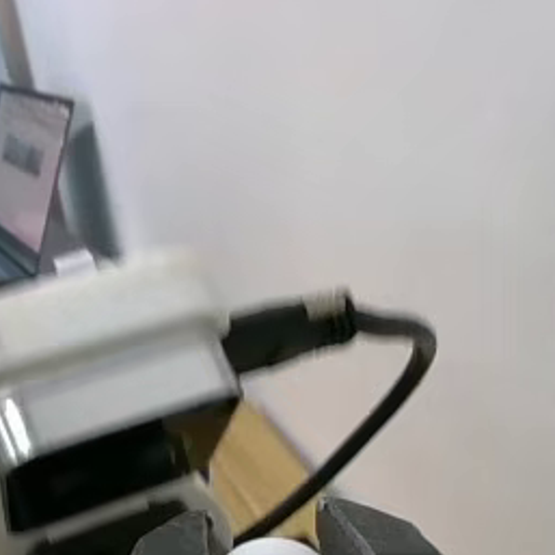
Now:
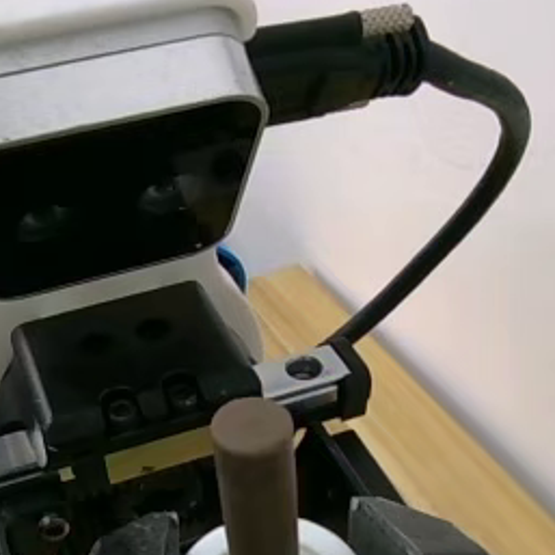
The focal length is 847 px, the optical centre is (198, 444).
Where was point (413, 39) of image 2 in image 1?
moved
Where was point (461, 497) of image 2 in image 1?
out of view
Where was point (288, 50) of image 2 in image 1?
moved
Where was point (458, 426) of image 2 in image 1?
out of view
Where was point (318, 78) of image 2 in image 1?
moved
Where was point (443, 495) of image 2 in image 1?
out of view
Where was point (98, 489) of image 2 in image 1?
out of view
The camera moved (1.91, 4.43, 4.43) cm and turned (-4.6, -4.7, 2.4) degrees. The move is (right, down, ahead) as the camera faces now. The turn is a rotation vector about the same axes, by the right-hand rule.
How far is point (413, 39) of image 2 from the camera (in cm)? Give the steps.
Same point in image 1: it moved, so can't triangulate
Estimated depth ≈ 12.7 cm
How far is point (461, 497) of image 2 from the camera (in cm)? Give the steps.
Same point in image 1: out of view, so can't triangulate
Estimated depth ≈ 42.9 cm
